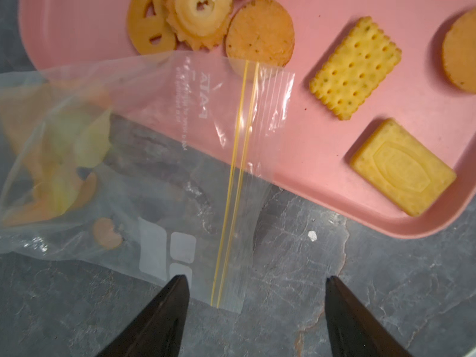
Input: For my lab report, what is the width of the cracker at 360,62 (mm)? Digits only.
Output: 31
